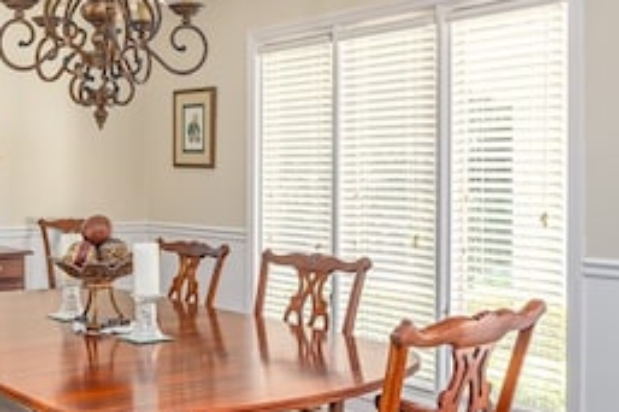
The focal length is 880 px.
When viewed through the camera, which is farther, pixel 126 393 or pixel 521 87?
pixel 521 87

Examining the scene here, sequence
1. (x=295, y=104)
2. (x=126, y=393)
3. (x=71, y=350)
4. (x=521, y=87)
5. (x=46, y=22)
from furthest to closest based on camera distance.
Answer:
(x=295, y=104), (x=521, y=87), (x=46, y=22), (x=71, y=350), (x=126, y=393)

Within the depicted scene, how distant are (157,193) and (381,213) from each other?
189 cm

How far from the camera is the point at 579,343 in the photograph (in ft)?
12.2

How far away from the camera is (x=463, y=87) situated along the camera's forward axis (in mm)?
4115

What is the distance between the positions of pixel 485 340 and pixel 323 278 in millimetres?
1412

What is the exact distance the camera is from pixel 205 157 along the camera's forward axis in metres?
5.42

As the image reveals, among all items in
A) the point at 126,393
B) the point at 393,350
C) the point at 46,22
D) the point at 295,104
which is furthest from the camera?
the point at 295,104

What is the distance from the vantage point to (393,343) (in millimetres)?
1674

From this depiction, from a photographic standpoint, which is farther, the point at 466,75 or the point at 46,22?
the point at 466,75

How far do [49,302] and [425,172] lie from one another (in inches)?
75.2

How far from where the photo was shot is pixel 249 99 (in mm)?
5142

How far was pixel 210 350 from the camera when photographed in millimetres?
2520

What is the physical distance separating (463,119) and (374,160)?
1.87 ft

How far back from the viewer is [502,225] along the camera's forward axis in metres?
4.01

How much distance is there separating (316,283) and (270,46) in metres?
2.20

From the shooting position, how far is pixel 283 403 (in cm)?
201

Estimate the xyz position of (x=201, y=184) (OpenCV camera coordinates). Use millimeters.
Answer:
(-689, -137, 5484)

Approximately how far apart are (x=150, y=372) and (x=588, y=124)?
7.28ft

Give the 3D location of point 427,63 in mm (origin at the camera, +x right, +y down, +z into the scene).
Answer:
(535, -669, 4251)

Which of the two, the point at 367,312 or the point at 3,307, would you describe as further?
the point at 367,312

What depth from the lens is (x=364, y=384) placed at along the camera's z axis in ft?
7.29

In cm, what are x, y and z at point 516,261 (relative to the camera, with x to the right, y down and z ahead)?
(87, 24, 396)
